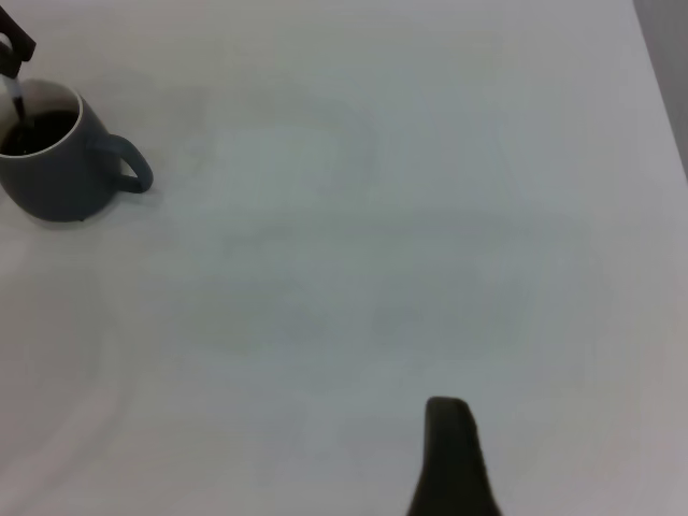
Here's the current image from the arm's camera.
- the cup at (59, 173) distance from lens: 511 millimeters
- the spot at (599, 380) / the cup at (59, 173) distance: 439 millimeters
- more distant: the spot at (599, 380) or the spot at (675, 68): the spot at (675, 68)
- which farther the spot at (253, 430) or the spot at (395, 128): the spot at (395, 128)
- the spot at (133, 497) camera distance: 449 millimeters
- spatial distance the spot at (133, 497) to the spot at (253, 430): 90 millimeters
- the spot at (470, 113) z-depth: 616 millimeters
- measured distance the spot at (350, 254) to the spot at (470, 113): 190 millimeters
